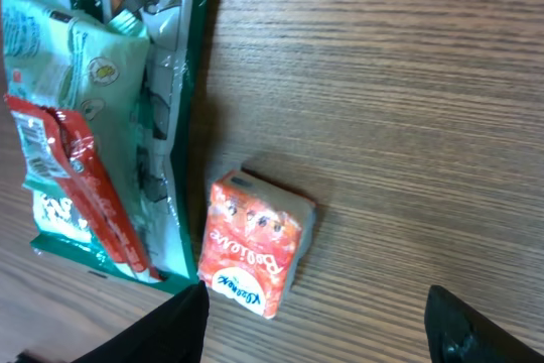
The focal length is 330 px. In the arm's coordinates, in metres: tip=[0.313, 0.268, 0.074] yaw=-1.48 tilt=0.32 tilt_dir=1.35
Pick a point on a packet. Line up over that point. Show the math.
Packet: at (260, 222)
Going straight down, the gripper lands at: (366, 197)
Gap right in the picture ≈ -0.048 m
Gap up in the picture ≈ -0.009 m
Picture right, in the arm's axes = (cos(yaw), sin(yaw)) = (cos(-1.48), sin(-1.48)) = (0.091, -0.996)
Picture up, in the arm's axes = (-sin(yaw), cos(yaw)) = (0.996, 0.091)
Move = gap right × picture right + gap up × picture up = -0.048 × (0.091, -0.996) + (-0.009) × (0.996, 0.091) = (-0.013, 0.047) m
Goal = tip + move = (0.313, 0.268) + (-0.013, 0.047) = (0.300, 0.315) m
Distance to move = √((-0.013)² + 0.047²) = 0.049 m
Lined up before the move (within 0.02 m)? 0.049 ≥ 0.02, so no
